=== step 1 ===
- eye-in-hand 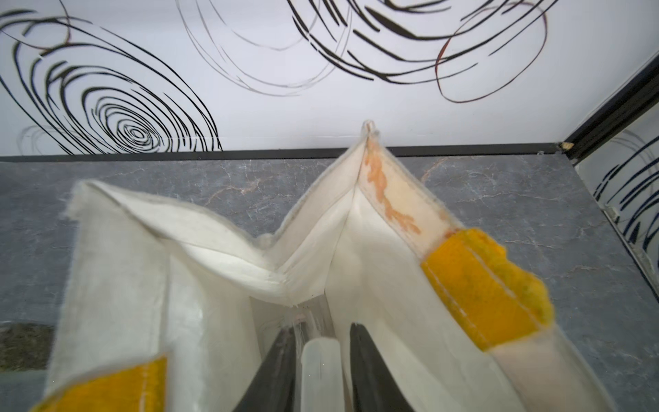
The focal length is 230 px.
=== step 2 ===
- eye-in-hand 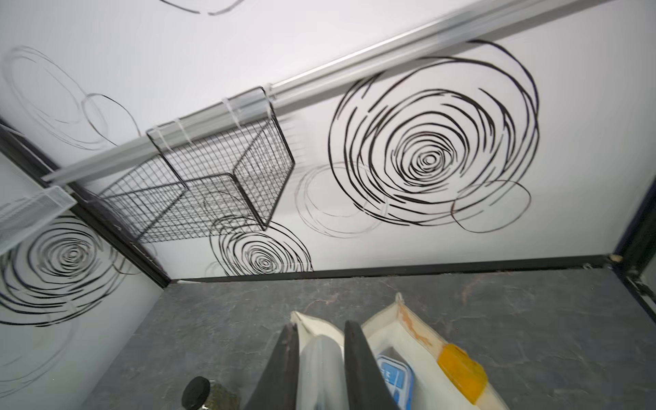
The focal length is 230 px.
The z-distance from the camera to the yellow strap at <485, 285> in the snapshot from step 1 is 0.09 m.
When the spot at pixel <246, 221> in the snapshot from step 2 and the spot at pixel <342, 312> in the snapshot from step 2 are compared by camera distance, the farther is the spot at pixel <246, 221> in the snapshot from step 2.
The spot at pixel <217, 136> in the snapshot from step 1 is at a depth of 0.41 m.
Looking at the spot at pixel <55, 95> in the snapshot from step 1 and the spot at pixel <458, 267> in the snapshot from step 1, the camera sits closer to the spot at pixel <458, 267> in the snapshot from step 1.
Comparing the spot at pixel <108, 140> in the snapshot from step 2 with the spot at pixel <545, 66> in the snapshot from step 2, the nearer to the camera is the spot at pixel <545, 66> in the snapshot from step 2.
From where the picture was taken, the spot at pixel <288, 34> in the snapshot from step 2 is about 0.32 m away.
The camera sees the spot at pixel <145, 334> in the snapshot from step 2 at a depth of 0.65 m.
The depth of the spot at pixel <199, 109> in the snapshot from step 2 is 0.42 m.
